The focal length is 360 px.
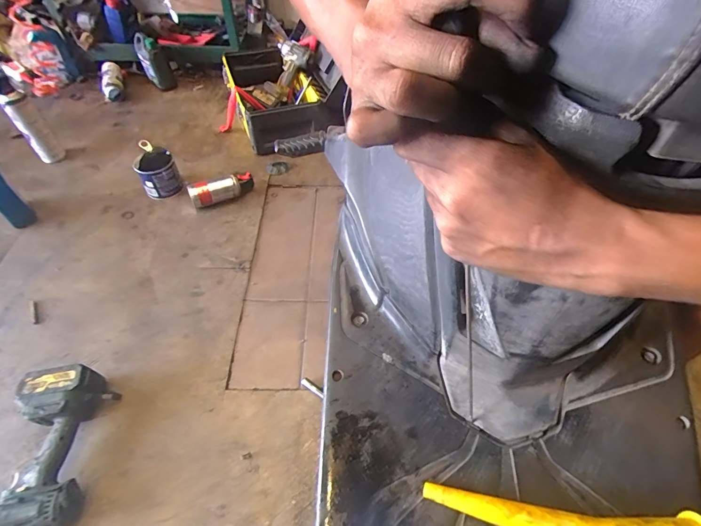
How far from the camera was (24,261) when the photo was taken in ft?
3.18

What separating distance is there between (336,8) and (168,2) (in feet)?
5.65

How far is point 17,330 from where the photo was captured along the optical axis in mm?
851

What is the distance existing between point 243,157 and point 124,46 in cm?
92.7

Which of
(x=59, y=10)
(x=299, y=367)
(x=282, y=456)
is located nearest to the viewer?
(x=282, y=456)

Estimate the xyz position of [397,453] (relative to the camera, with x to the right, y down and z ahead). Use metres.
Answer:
(0.050, 0.201, 0.382)

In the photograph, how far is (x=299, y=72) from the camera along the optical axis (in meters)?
1.25

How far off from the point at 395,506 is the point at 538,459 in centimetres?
15.6

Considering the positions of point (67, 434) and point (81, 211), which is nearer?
point (67, 434)

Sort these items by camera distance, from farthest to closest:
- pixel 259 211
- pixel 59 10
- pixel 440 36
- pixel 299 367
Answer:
pixel 59 10 → pixel 259 211 → pixel 299 367 → pixel 440 36

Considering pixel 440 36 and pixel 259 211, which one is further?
pixel 259 211

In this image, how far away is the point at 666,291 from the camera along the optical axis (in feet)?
0.62

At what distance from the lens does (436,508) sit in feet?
1.18

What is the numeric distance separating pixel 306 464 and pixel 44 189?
4.143 feet

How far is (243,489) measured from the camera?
609 millimetres

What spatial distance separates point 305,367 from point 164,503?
318 mm

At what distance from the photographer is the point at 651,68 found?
140mm

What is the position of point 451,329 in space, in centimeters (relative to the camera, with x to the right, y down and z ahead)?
(10.4, 6.8, 37.2)

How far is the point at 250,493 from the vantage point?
23.85 inches

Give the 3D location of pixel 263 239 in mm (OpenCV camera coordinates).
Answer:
(-228, -62, 948)

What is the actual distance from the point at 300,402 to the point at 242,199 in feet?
1.98

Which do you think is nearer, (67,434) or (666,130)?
(666,130)

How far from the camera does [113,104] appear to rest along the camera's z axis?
1.46m
